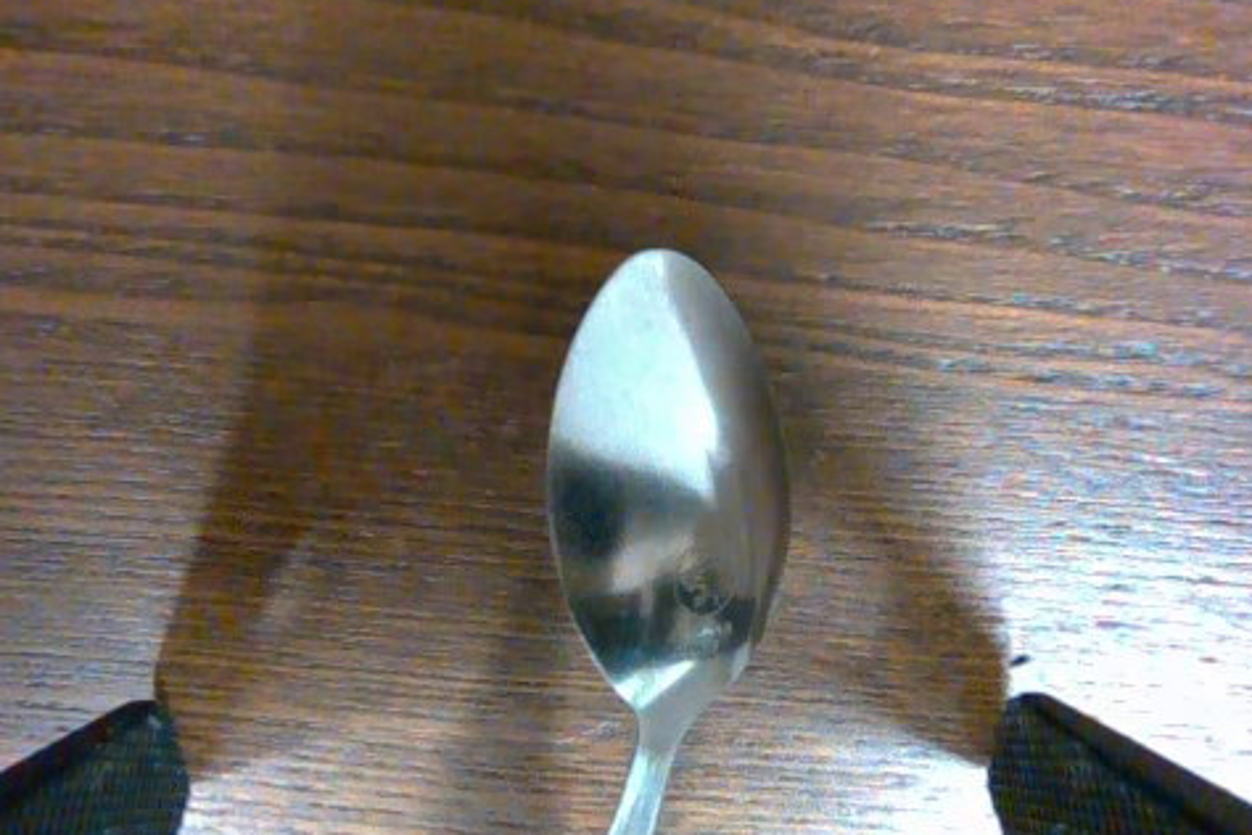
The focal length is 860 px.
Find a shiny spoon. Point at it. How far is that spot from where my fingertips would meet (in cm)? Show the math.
Where the fingertips would meet: at (586, 744), depth ≈ 9.5 cm
Shiny spoon: at (672, 500), depth ≈ 8.4 cm
Forward = object depth − fingertip depth = 8.4 − 9.5 = -1.1 cm
Right of the fingertips ≈ 0.9 cm
Down from the fingertips ≈ -2.8 cm
Straight-line distance = √(forward² + right² + down²) = √((-1.1)² + 0.9² + (-2.8)²) = 3.1 cm
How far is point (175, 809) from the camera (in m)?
0.10
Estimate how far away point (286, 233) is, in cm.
8.3
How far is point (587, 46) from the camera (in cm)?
7.9
